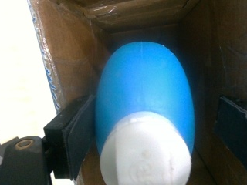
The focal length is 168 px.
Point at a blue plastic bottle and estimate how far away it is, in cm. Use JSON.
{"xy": [146, 92], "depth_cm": 7.2}
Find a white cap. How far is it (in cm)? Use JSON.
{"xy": [146, 151], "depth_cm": 5.1}
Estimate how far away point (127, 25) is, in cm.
18.9
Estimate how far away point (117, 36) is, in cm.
22.9
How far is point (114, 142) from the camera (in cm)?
5.3
